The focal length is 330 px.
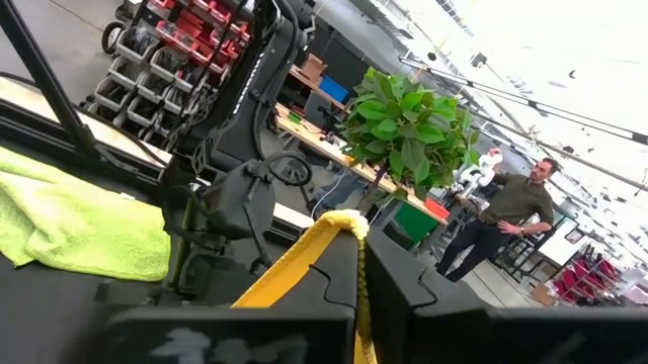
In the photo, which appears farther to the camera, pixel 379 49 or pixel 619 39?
pixel 379 49

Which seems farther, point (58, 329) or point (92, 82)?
point (92, 82)

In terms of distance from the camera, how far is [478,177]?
3.556m

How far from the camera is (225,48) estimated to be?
77.40 inches

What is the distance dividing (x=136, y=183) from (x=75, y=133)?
0.114 metres

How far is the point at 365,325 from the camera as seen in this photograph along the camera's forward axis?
0.087 meters

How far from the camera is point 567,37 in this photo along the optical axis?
3.511m

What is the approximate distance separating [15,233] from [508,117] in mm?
5260

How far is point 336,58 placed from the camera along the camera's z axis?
15.030ft

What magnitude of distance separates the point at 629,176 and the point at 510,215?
196.9 centimetres

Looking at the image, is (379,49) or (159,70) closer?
(159,70)

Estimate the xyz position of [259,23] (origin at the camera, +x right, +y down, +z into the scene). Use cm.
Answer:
(-8.6, -21.2, 43.3)

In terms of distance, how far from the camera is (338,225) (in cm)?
9.9

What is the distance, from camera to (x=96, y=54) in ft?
10.471

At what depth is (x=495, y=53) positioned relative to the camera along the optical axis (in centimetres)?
441.2

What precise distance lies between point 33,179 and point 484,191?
3.772 metres

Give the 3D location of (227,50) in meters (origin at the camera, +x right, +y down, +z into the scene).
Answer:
(-0.588, -0.807, 1.971)

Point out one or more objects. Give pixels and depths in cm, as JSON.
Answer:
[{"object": "person", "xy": [511, 218], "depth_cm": 307.3}, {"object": "pale yellow towel", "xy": [339, 224], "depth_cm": 9.9}]
